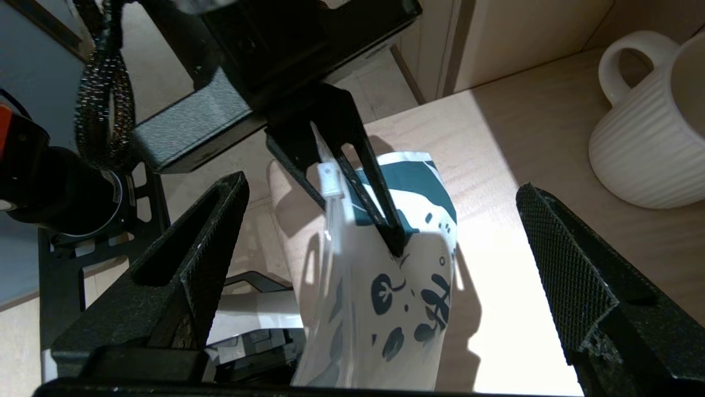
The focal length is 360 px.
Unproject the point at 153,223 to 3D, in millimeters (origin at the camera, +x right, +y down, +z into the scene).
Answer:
(-247, 31, 434)

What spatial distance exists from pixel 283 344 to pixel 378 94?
932mm

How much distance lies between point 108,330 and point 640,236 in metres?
0.34

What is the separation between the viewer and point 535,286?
268 mm

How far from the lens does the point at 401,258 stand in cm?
15.3

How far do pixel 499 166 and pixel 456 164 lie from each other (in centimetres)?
3.6

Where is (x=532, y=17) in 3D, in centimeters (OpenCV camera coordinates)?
(13.3, -13.4, 26.1)

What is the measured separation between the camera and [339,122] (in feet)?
0.48

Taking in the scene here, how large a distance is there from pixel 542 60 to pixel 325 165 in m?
0.29

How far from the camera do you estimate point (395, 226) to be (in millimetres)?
150

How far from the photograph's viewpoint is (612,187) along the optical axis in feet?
0.91

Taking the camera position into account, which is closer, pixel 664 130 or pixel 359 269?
pixel 359 269

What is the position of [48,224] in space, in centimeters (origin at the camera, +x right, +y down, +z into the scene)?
(-32.8, 2.9, 37.7)

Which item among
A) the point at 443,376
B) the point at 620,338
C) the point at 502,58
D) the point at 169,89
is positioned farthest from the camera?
the point at 169,89

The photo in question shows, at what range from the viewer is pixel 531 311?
10.38 inches

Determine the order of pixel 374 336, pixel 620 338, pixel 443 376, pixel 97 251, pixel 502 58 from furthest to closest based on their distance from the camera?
pixel 97 251 → pixel 502 58 → pixel 443 376 → pixel 374 336 → pixel 620 338

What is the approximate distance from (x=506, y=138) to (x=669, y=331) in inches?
10.40

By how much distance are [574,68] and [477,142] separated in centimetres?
11.7

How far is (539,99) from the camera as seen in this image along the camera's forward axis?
0.32m

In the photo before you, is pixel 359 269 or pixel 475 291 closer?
pixel 359 269

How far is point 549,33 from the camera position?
0.940 feet

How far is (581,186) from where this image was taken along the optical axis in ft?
0.94

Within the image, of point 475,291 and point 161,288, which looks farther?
point 475,291
